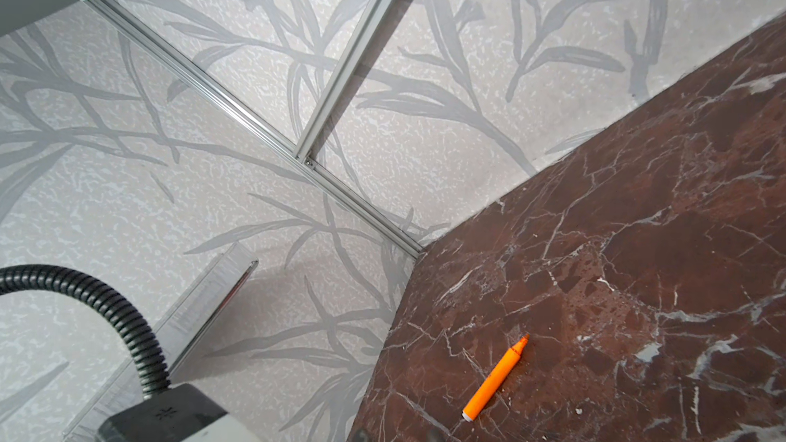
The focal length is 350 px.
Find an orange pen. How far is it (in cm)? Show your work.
Position in the image: (511, 358)
Edge pixels: (465, 419), (528, 335)
Apparent span = √((528 - 465)² + (419 - 335)²) = 105 px
Actual span ≈ 12.2 cm
Depth = focal length · actual span / apparent span = 350 · 12.2 / 105 = 40.7 cm
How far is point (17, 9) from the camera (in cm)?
67.0
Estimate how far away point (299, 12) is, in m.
0.643
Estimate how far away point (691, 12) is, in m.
0.449
